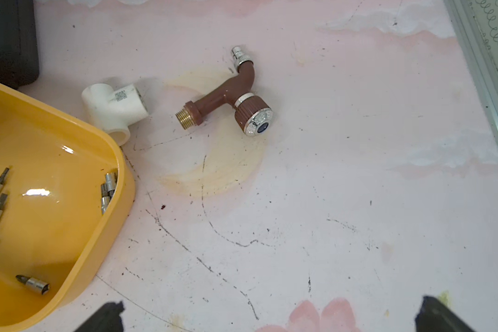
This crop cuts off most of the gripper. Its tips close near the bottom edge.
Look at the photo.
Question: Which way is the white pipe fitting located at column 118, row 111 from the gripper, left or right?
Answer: left

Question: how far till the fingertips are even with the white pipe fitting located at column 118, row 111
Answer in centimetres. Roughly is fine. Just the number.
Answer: 24

